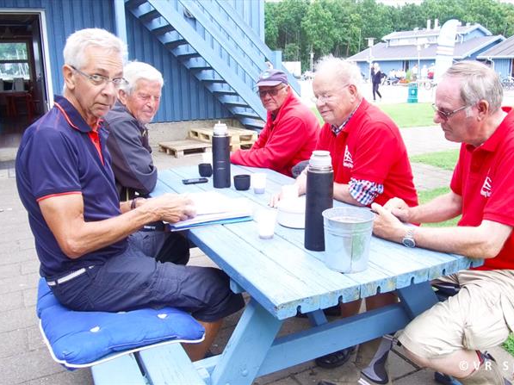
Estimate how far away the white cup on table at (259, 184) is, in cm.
292.6
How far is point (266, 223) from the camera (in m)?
2.10
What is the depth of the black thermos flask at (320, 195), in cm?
187.4
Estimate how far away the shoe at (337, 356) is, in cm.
264.8
